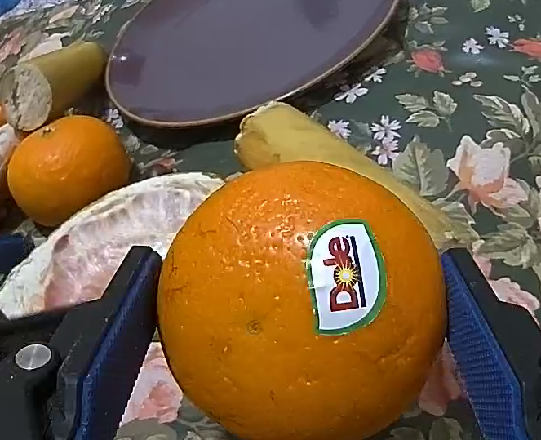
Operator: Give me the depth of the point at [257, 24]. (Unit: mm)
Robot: 310 millimeters
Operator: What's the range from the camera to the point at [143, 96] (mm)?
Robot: 288 millimeters
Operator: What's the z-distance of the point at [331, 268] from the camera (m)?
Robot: 0.097 meters
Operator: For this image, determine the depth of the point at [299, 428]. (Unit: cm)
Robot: 9.9 centimeters
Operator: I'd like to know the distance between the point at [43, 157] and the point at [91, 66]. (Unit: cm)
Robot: 10.1 centimeters
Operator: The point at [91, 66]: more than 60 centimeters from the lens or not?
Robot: no
